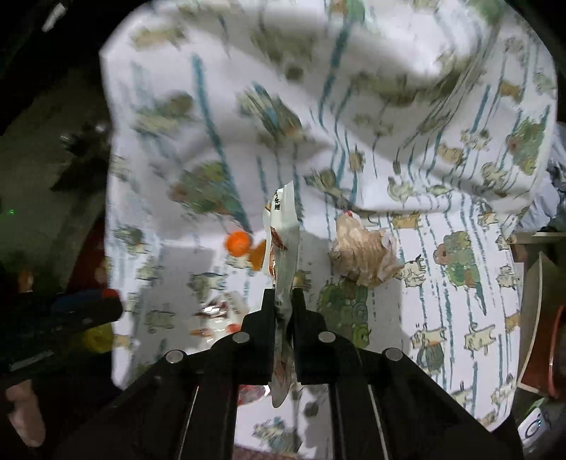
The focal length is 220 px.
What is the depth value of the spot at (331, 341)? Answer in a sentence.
The camera sees the spot at (331, 341) at a depth of 0.075 meters.
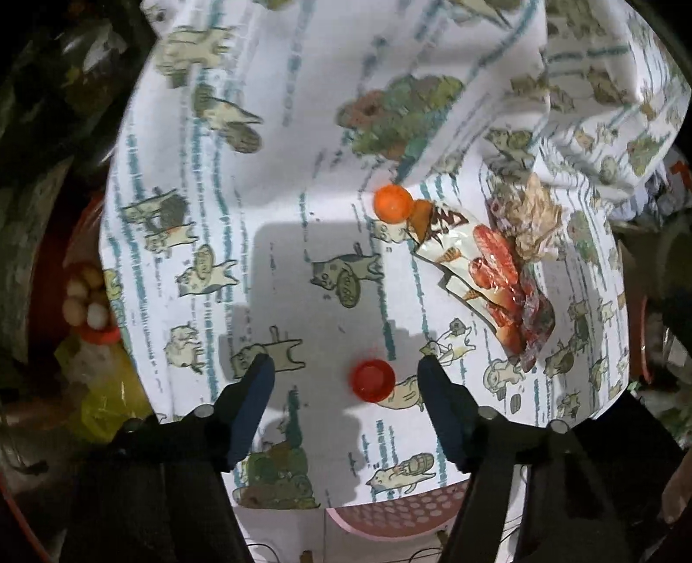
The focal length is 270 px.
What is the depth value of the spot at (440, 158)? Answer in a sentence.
The camera sees the spot at (440, 158) at a depth of 0.185 meters.
